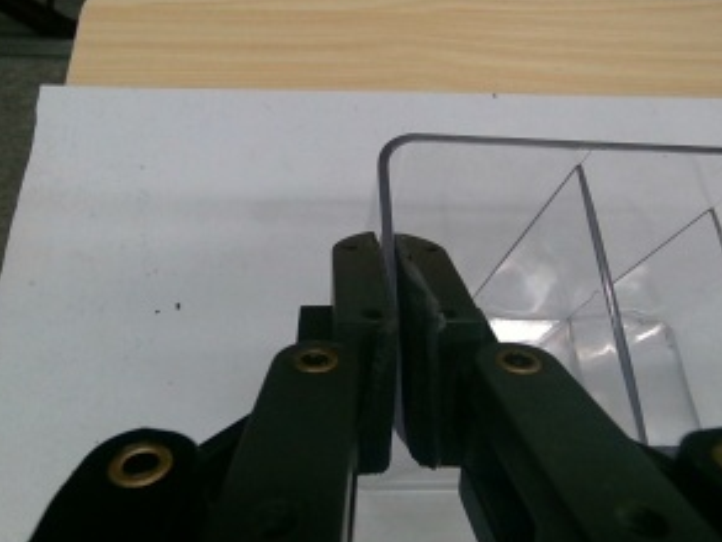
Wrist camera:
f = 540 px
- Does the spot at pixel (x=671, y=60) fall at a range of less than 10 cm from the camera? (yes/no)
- no
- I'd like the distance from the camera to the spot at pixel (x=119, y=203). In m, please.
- Roughly 0.205 m.
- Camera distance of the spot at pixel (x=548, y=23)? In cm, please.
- 29.8 cm.
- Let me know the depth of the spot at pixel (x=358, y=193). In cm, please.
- I'd estimate 21.9 cm.
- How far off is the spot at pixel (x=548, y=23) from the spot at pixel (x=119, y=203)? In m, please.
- Around 0.244 m, point to point.
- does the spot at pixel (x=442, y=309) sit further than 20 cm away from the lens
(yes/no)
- no
